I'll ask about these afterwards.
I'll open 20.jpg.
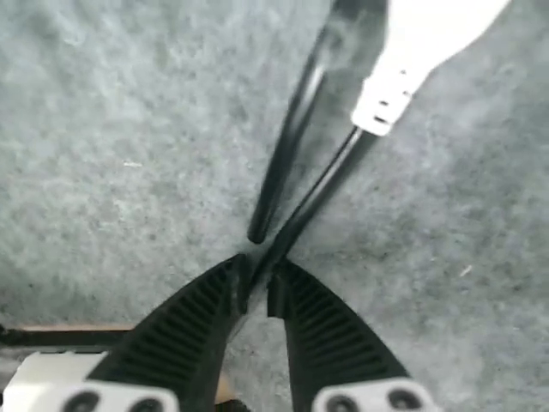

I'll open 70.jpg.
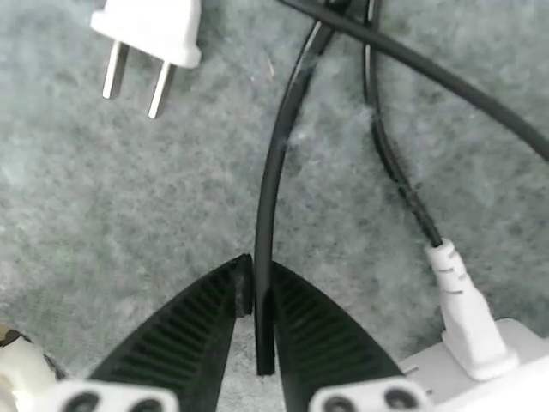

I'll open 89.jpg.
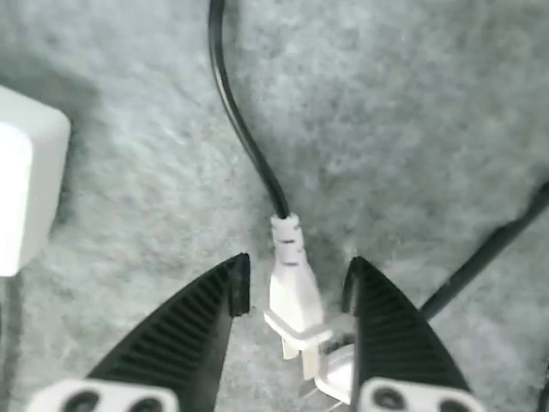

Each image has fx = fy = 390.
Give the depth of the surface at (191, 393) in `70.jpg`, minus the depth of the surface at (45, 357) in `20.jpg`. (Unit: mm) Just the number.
-87
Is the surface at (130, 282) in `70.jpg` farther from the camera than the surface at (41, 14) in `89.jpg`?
Yes.
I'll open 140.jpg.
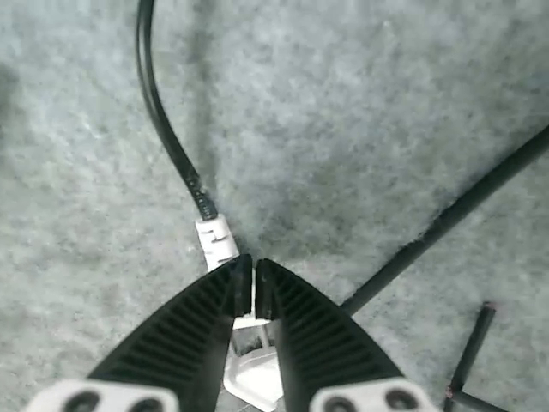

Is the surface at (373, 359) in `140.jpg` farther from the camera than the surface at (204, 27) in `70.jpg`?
No.
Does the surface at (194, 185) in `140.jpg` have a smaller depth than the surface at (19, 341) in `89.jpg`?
Yes.
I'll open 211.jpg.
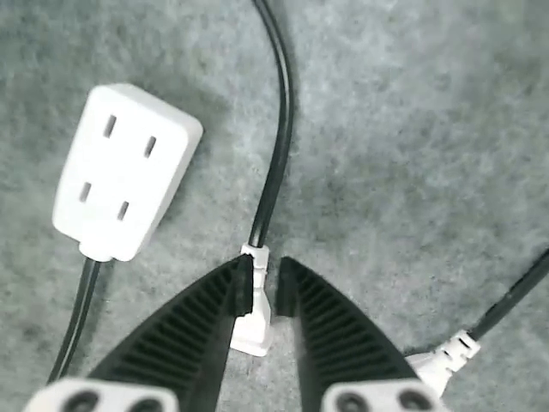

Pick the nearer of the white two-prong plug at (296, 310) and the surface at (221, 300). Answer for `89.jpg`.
surface at (221, 300)
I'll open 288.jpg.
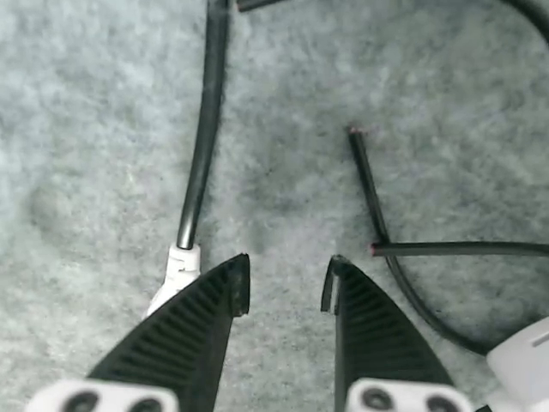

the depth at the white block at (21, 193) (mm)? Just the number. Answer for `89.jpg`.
104
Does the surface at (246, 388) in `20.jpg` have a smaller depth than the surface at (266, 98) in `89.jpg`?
No.
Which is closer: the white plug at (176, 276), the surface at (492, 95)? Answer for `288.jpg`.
surface at (492, 95)
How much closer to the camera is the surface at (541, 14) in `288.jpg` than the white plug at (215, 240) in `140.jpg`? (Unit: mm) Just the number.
32
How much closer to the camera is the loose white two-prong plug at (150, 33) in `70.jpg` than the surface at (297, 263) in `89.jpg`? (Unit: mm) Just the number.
22
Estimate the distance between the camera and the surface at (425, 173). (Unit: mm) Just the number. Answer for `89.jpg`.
121
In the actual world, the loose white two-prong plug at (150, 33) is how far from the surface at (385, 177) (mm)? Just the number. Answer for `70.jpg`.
80
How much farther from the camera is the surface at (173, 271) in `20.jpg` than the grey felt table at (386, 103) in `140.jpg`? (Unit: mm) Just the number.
26
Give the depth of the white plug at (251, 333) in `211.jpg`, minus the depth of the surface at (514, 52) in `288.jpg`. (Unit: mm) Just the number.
49
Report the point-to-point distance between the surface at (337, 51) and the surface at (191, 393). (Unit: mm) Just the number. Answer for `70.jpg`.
92
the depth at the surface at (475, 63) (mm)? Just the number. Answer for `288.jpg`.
104
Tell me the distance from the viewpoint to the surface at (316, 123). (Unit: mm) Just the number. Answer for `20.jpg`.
105
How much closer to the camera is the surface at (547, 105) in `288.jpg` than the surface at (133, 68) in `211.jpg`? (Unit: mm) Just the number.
24
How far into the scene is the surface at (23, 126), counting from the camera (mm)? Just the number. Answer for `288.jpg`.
117
